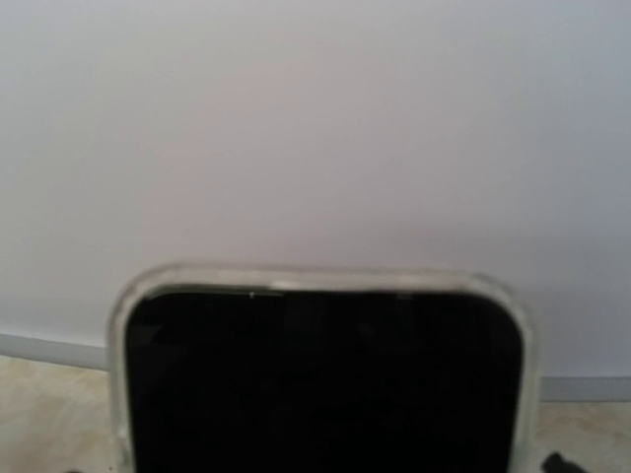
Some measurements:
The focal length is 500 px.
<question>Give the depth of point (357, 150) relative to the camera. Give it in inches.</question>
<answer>~9.5 inches.</answer>
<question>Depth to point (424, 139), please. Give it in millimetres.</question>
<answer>~234 millimetres.</answer>
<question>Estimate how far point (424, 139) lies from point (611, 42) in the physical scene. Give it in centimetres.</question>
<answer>~9.8 centimetres.</answer>
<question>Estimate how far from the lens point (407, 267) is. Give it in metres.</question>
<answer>~0.270 metres.</answer>
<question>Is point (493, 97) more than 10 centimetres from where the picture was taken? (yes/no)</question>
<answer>Yes.</answer>
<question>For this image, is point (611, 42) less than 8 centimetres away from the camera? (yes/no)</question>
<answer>No.</answer>
